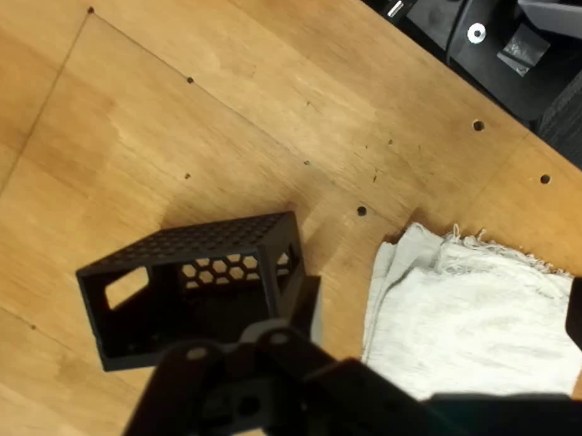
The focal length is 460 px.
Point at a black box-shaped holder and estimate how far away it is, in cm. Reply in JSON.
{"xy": [222, 267], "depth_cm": 46.0}
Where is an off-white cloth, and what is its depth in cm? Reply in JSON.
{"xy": [465, 335], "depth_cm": 45.4}
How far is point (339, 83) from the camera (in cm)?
41.8
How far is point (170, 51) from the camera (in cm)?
41.5
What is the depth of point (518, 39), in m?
0.503
